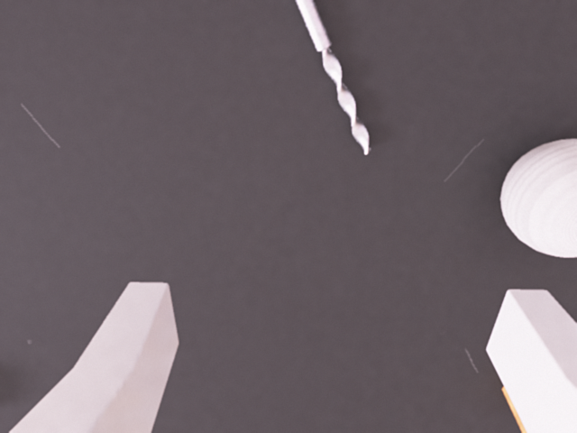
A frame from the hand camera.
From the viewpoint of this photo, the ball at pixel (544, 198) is 5 in away.
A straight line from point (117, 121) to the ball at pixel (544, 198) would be 6 in long.
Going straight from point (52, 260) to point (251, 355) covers 4 in.
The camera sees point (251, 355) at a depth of 9 in.
